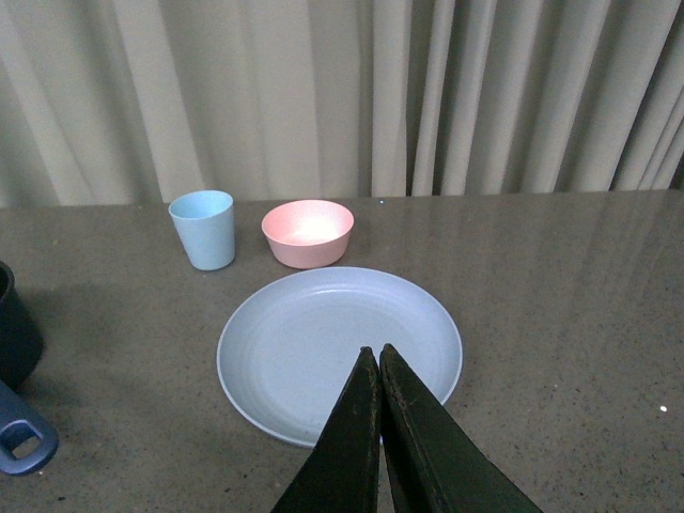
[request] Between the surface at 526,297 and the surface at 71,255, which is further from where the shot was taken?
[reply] surface at 71,255
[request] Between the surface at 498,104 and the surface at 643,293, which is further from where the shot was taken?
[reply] surface at 498,104
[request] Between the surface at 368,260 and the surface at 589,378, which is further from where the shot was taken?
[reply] surface at 368,260
